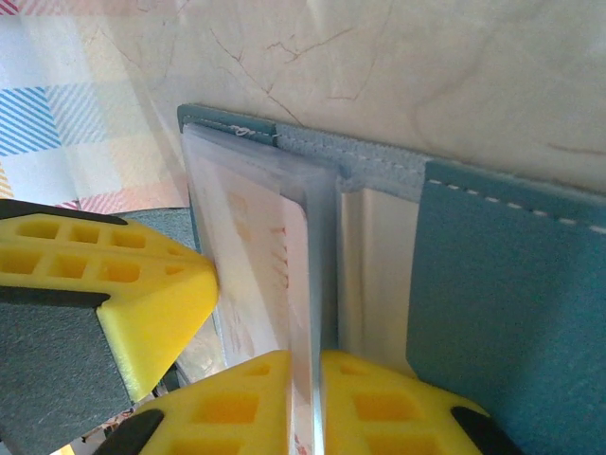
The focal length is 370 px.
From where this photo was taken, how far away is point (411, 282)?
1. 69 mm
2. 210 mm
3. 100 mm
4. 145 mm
1
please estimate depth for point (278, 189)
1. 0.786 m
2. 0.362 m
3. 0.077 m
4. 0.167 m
3
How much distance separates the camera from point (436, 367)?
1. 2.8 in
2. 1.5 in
1
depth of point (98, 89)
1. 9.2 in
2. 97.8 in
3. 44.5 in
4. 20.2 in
1
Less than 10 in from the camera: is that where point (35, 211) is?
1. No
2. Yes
2
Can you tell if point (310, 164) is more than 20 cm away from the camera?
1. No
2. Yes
1
